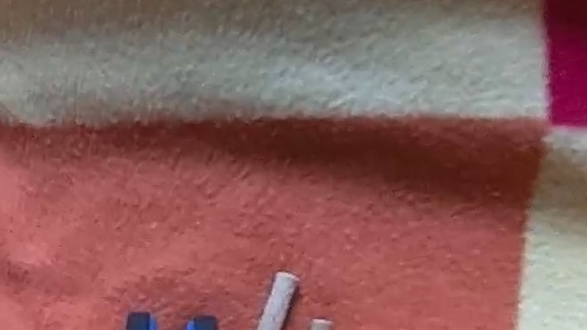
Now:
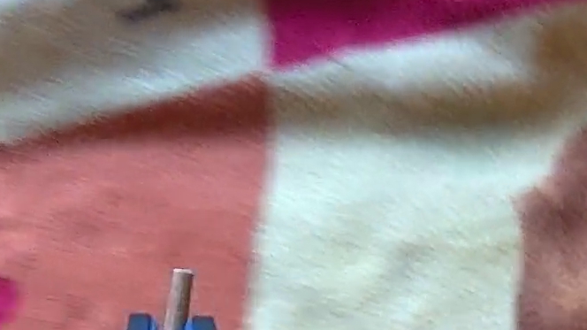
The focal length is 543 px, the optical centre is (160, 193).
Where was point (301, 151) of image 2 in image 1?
[568, 258]
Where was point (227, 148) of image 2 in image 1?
[463, 226]
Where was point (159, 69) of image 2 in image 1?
[361, 60]
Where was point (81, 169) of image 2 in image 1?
[192, 205]
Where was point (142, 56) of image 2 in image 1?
[333, 28]
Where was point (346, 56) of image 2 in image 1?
out of view
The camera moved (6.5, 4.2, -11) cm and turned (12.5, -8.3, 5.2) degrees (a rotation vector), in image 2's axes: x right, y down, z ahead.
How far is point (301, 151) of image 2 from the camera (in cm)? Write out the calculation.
Same point in image 1: (568, 258)
Lens distortion: too large to triangulate
Depth ≈ 19.6 cm
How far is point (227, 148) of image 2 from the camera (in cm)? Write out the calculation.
Same point in image 1: (463, 226)
Lens distortion: too large to triangulate
Depth ≈ 21.3 cm
